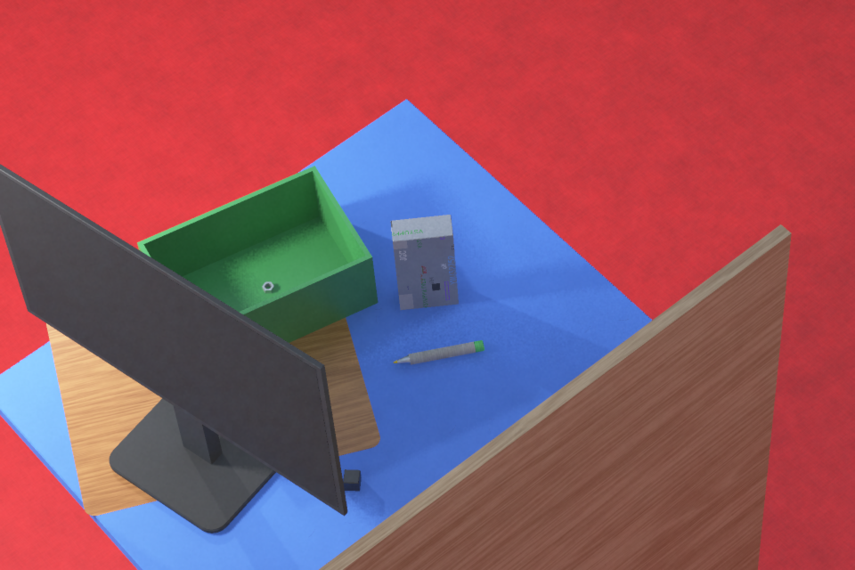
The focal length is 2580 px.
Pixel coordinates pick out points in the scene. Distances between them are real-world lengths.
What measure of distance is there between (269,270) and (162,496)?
431mm

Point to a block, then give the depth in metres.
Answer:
[352, 480], 3.753 metres

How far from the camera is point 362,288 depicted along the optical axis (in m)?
3.913

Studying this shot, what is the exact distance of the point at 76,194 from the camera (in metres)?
5.138

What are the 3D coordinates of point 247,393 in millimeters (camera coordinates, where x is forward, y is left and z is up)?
(3487, 244, -146)

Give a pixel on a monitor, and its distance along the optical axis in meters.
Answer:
[184,356], 3.538 meters

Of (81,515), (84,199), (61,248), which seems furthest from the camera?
(84,199)

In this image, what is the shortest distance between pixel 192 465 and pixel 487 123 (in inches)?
62.12

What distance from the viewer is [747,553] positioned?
4.091m

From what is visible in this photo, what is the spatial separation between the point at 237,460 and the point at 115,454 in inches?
7.21

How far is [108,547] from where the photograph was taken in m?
4.665

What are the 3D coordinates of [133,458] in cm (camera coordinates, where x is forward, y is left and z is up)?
(381.2, 43.5, -25.6)

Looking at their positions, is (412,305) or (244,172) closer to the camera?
(412,305)

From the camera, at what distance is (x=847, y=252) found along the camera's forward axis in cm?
495.2

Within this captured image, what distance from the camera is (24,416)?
387.8 cm

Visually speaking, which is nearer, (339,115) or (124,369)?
(124,369)

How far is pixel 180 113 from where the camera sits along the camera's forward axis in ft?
17.206

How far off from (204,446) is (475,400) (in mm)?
411

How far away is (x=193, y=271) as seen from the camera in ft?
13.160
